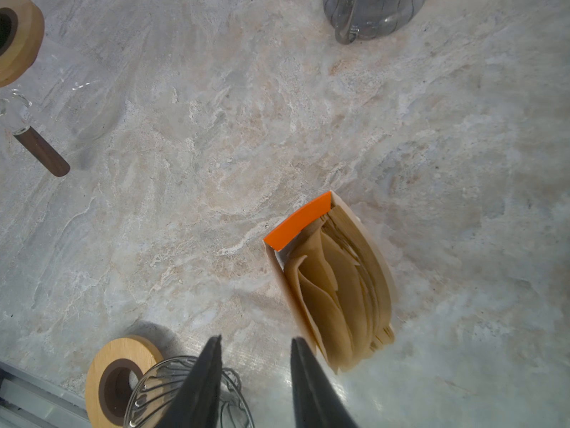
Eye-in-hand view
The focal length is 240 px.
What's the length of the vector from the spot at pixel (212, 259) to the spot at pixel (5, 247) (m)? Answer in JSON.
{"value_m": 0.346}

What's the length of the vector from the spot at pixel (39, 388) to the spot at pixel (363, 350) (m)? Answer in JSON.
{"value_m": 0.404}

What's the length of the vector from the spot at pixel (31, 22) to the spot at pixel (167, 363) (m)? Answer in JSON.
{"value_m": 0.340}

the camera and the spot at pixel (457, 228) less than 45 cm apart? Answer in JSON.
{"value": true}

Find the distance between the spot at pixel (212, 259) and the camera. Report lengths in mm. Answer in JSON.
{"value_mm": 276}

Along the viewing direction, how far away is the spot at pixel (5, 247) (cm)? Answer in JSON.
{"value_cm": 31.7}

